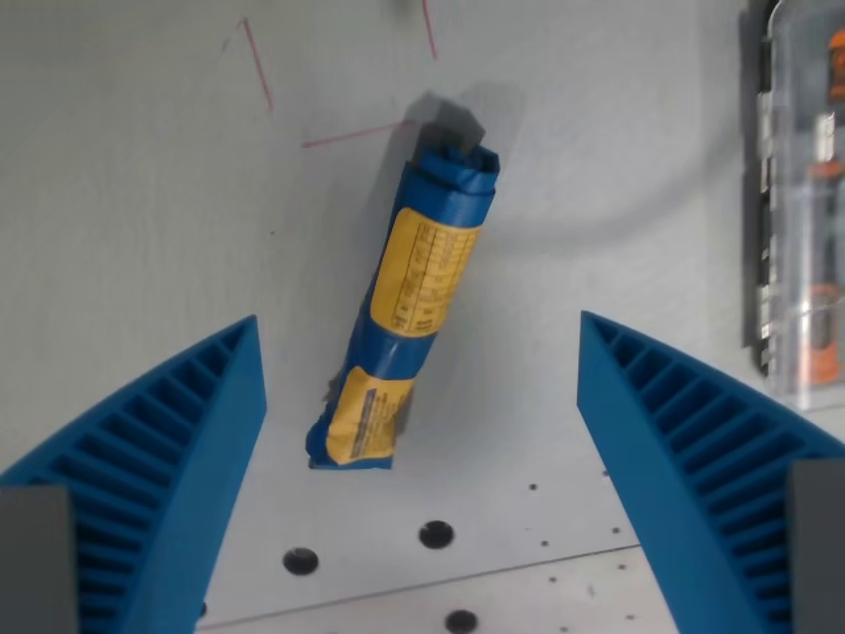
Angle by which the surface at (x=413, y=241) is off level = 36°
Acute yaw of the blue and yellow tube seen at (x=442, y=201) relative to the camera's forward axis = 21°
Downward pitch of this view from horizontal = 64°
